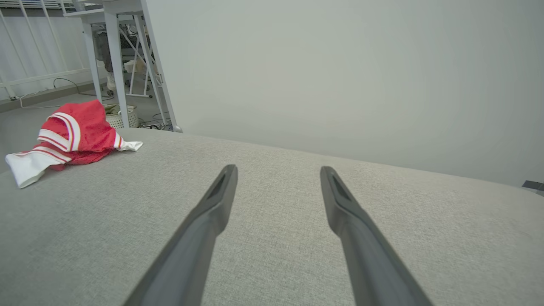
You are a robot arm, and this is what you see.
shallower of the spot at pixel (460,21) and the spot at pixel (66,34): The spot at pixel (460,21)
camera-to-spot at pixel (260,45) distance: 57.7 cm
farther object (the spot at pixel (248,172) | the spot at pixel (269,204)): The spot at pixel (248,172)
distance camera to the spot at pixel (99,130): 43.2 cm
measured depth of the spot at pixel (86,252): 24.0 cm
